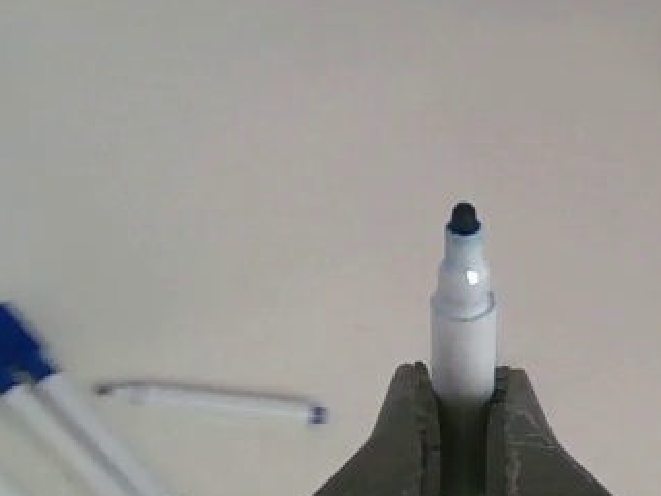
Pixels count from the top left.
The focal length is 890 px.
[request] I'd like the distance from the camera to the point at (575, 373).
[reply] about 16.2 inches
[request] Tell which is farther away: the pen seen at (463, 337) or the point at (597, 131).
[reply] the point at (597, 131)
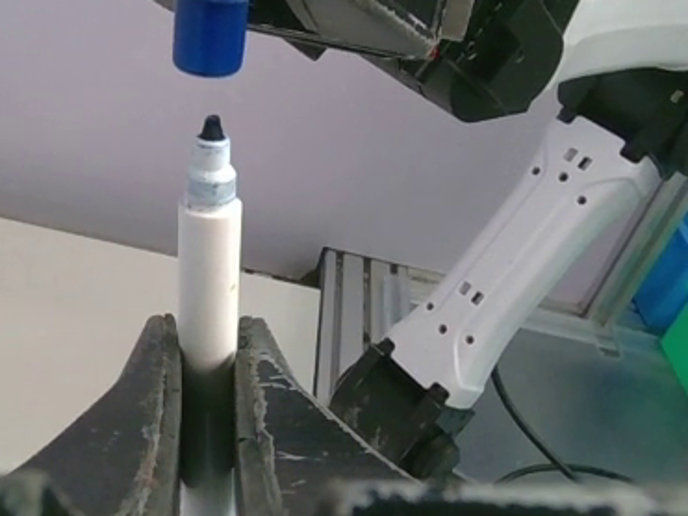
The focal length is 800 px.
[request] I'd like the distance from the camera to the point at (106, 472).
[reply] about 3.0 inches
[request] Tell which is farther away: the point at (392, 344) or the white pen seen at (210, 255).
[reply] the point at (392, 344)
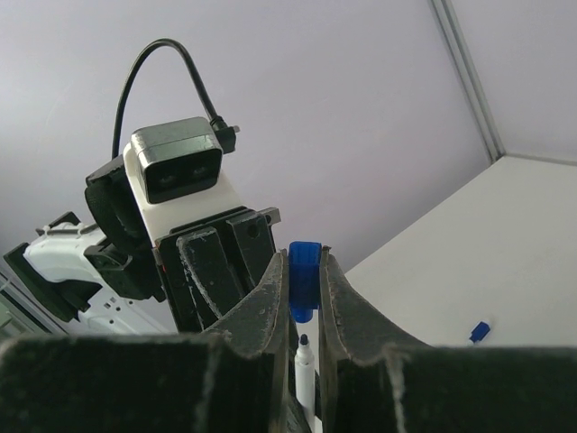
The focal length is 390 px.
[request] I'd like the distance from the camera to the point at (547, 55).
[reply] about 26.2 inches
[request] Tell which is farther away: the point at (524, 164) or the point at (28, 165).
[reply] the point at (524, 164)
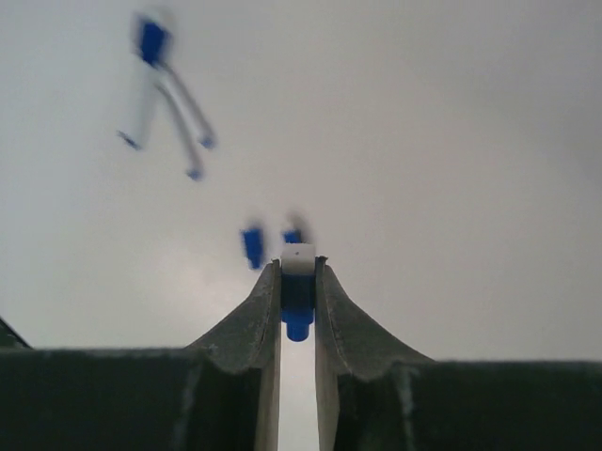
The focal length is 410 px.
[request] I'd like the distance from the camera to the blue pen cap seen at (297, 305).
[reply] about 5.3 inches
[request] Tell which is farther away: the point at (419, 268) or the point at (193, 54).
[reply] the point at (193, 54)
